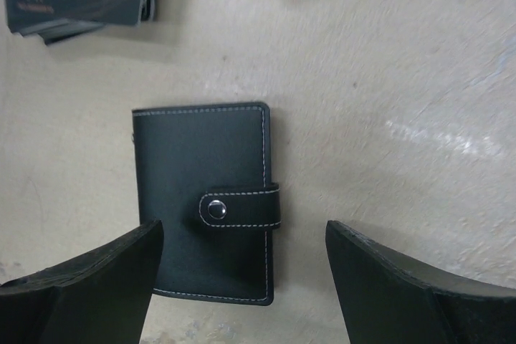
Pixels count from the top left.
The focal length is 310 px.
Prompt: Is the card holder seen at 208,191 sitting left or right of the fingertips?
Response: left

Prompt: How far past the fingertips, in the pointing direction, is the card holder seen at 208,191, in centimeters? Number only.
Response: 2.0

